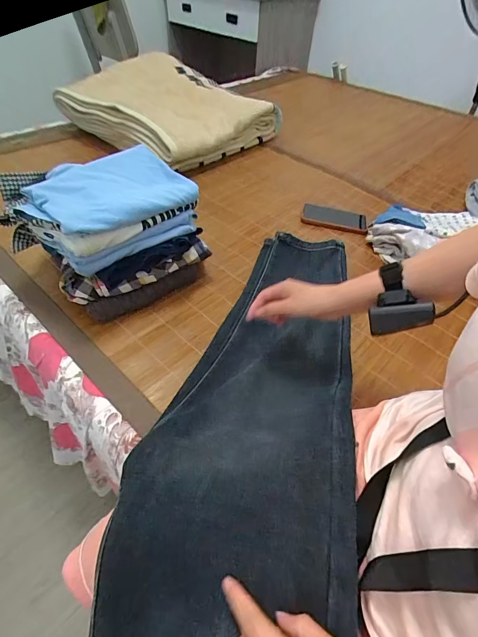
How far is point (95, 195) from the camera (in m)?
0.561
